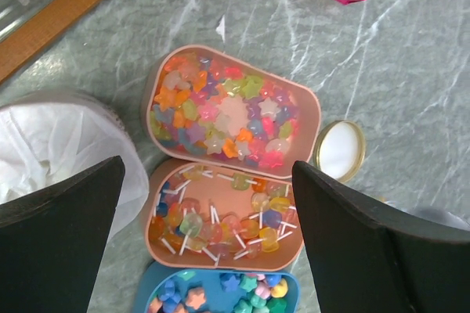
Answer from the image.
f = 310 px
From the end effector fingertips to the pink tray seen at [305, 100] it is 22.7 cm.
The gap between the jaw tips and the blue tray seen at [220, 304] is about 28.4 cm.
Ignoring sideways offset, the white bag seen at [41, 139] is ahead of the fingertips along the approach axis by 1.8 cm.
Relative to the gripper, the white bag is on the left.
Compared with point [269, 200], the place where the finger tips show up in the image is higher.
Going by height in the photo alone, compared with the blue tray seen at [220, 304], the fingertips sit higher.
